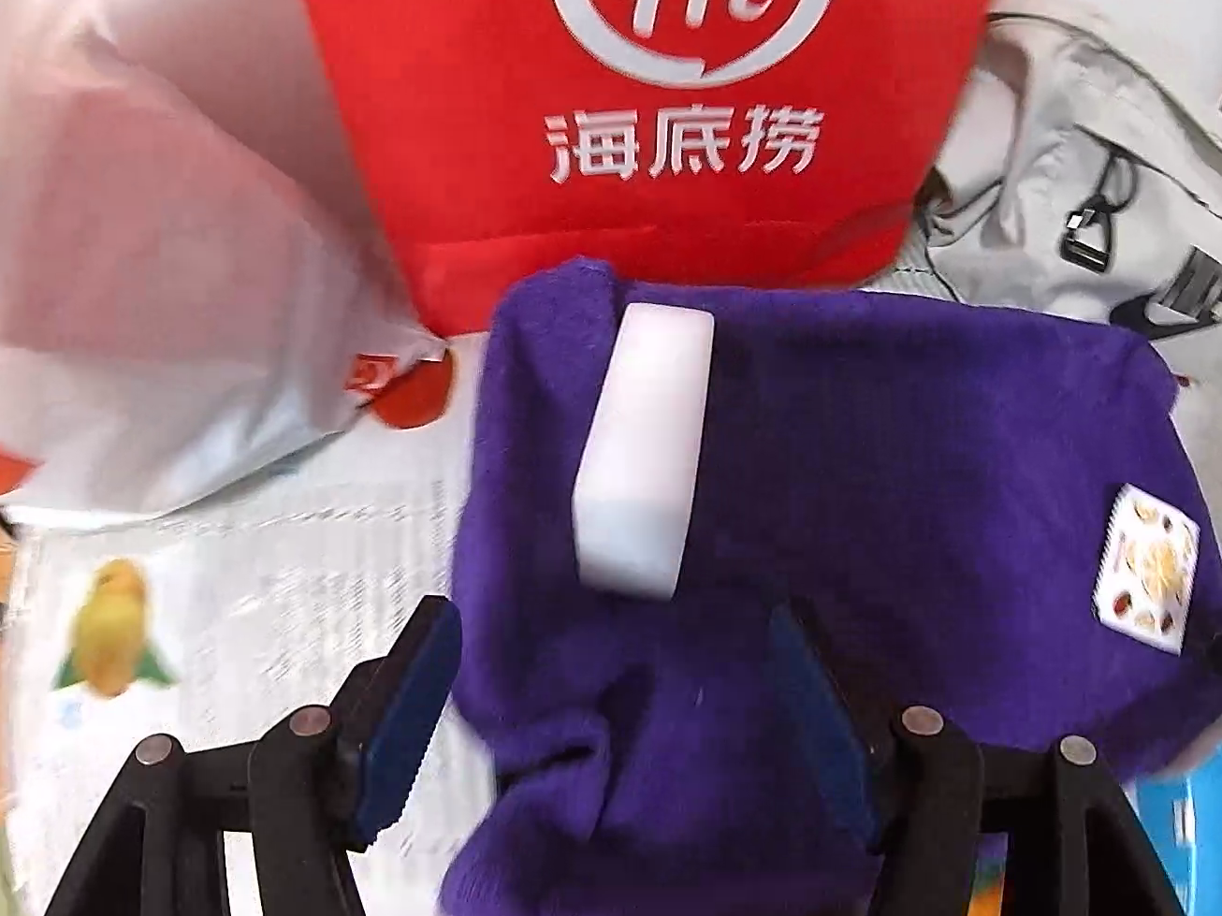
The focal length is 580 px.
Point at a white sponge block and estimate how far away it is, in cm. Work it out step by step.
Position in the image: (645, 456)
Opposite edges: (588, 438), (699, 458)
Span in the image = √((699 - 588)² + (458 - 438)²) = 113 px
Physical span ≈ 2.9 cm
Distance = focal length × physical span / span in the image = 580 × 2.9 / 113 = 14.9 cm
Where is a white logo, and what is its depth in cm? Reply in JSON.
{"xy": [626, 44], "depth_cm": 13.7}
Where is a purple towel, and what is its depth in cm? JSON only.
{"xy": [907, 465], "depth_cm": 21.2}
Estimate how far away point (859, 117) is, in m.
0.166
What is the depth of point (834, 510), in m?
0.202
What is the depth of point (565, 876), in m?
0.126
